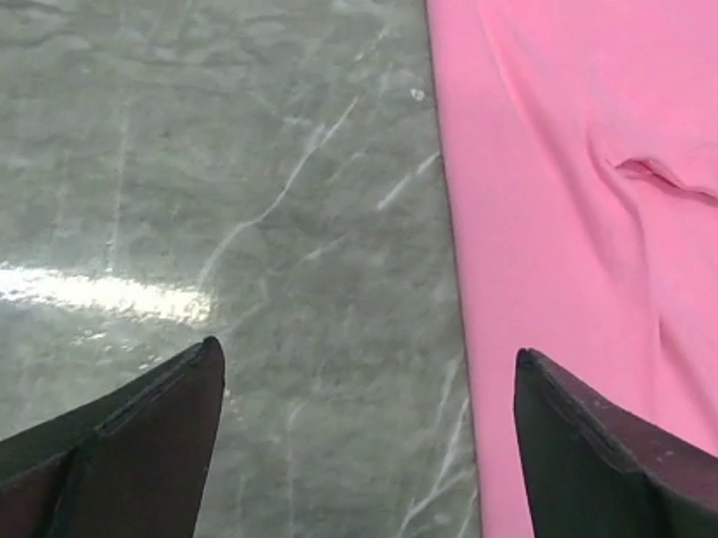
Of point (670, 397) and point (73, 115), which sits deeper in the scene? Point (670, 397) is farther.
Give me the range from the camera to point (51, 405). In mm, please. 290 mm or so.
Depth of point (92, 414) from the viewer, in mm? The camera is 103 mm from point (92, 414).
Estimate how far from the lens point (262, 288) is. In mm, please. Roughly 320 mm.
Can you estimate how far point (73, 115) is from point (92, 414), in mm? About 242 mm apart.
